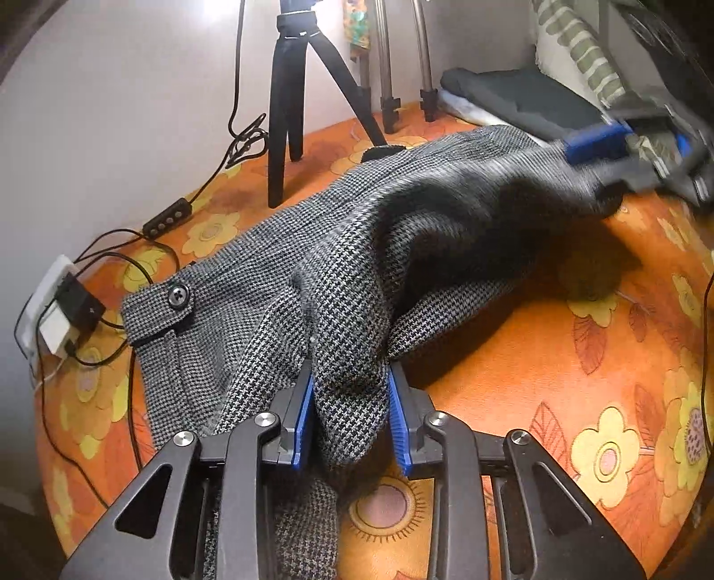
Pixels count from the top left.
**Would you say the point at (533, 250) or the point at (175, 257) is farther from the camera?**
the point at (175, 257)

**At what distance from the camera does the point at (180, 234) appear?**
9.9 in

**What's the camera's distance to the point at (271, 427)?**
2.8 in

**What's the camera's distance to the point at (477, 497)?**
1.8 in

